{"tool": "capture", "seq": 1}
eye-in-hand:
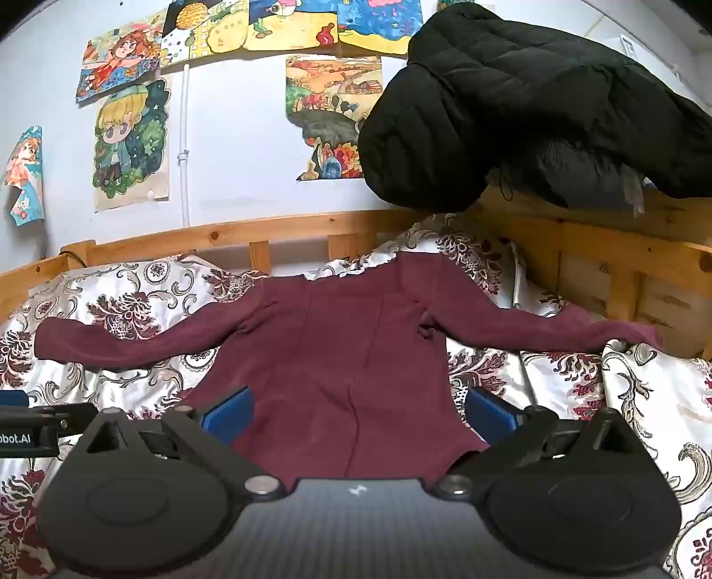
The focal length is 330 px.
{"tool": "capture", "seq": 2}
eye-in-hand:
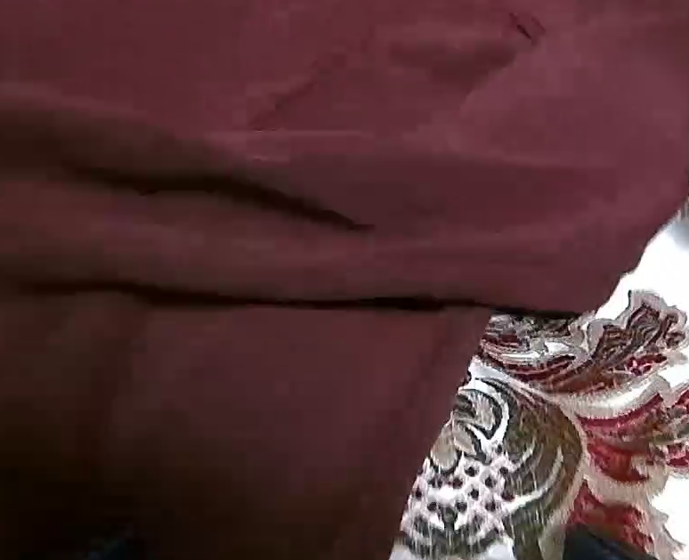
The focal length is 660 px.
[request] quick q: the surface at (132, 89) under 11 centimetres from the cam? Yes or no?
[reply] no
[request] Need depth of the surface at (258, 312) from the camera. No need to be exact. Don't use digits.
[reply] eighteen centimetres
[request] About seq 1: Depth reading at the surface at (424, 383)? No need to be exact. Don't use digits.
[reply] thirty-eight centimetres
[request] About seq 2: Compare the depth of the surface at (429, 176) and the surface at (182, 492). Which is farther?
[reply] the surface at (429, 176)
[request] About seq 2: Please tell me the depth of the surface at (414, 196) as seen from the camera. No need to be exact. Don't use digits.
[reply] twenty-one centimetres
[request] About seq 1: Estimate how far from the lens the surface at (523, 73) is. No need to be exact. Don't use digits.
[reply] thirty-four centimetres
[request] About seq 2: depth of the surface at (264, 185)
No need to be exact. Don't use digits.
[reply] twenty-one centimetres
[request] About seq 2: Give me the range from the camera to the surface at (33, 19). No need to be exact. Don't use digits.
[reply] twenty-eight centimetres
